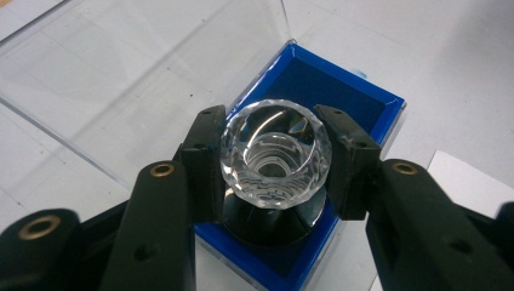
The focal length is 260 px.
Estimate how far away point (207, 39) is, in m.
0.201
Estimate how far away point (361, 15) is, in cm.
21.4
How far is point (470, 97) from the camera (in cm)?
18.1
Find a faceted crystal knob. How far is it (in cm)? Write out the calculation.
Position in the image: (275, 157)
Edges: (275, 101), (275, 207)
Size in pixels = 207 - 101 = 106 px
Actual size: about 4.0 cm
Depth = focal length * actual size / size in pixels = 260 * 4.0 / 106 = 9.8 cm
